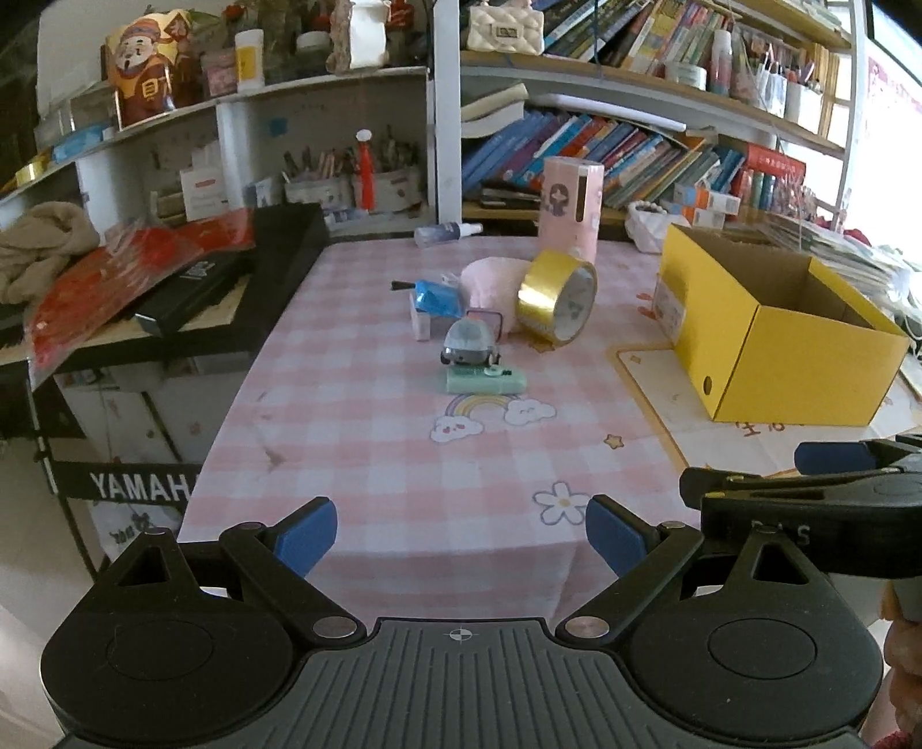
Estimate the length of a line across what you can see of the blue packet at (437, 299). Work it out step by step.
Real size ≈ 4.8 cm
Endpoints: (415, 295), (462, 304)
Apparent size = √((462 - 415)² + (304 - 295)²) = 48 px
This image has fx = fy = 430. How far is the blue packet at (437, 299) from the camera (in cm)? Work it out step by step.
Distance from the camera = focal length · real size / apparent size = 430 · 4.8 / 48 = 43.0 cm
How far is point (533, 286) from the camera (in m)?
0.400
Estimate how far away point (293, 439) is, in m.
0.330
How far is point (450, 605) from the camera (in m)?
0.274
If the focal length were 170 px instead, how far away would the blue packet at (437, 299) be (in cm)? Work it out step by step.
Distance from the camera = focal length · real size / apparent size = 170 · 4.8 / 48 = 17.0 cm
